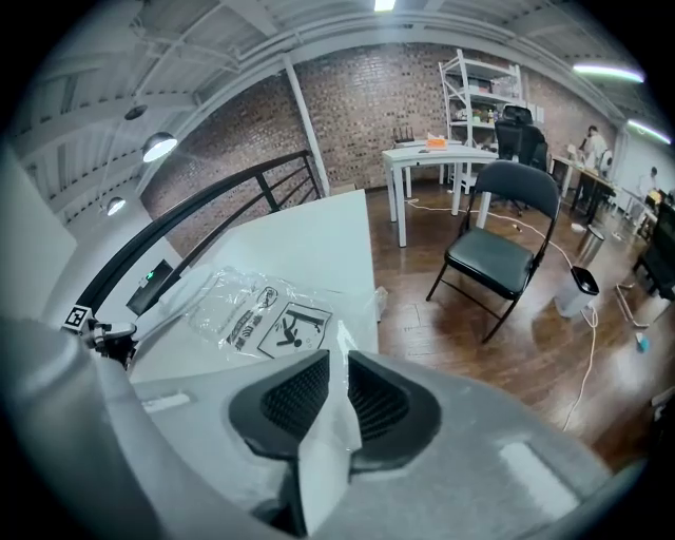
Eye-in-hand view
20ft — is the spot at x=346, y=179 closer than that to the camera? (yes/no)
yes

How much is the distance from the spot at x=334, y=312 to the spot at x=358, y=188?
9.0ft

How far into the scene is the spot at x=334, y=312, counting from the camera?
0.6ft

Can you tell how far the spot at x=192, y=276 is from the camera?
1.3ft

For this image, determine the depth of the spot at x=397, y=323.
2.9ft

